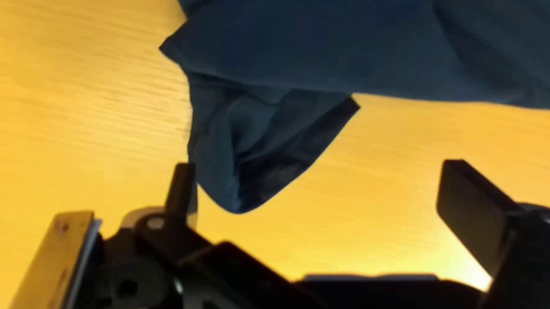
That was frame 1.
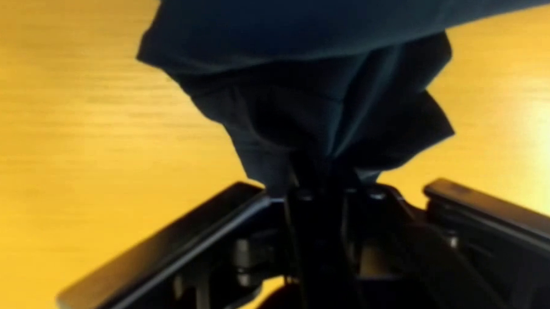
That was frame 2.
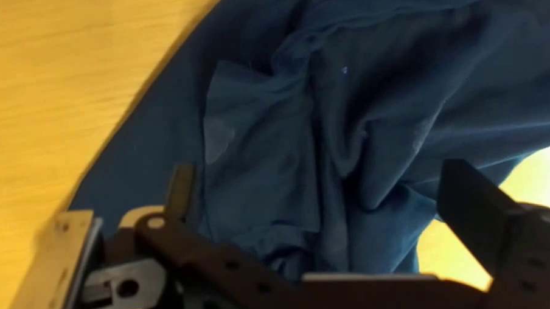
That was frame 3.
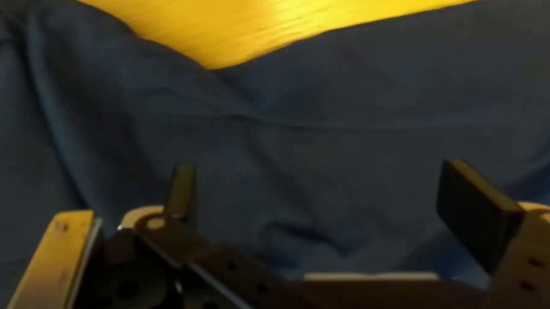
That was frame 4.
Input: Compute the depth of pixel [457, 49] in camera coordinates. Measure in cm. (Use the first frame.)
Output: Depth: 24.9 centimetres.
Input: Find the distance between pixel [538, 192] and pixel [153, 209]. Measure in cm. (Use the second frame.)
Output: Around 20.9 centimetres, point to point.
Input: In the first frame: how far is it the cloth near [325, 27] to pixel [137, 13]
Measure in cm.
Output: 10.6 centimetres or so.
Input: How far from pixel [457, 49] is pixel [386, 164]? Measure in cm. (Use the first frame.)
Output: About 8.6 centimetres, straight-line.
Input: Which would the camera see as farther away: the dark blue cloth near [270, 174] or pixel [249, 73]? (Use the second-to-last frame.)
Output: The dark blue cloth near [270, 174] is deeper.
